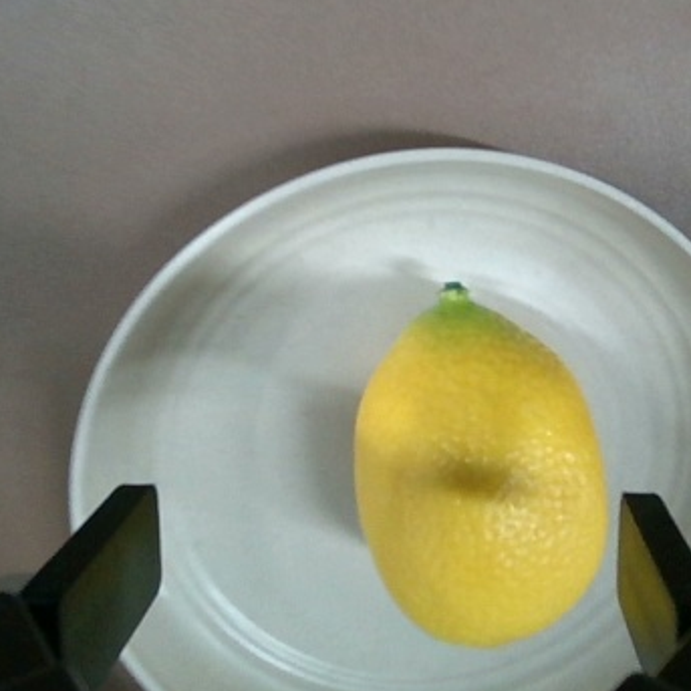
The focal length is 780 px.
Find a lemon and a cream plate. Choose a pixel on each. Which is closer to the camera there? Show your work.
Lemon: pixel (476, 456), depth ~ 17.7 cm
Cream plate: pixel (228, 377), depth ~ 21.9 cm
Compare the depths: 17.7 < 21.9
Closer: lemon
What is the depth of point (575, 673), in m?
0.24
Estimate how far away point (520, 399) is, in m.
0.18
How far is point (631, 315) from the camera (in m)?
0.23
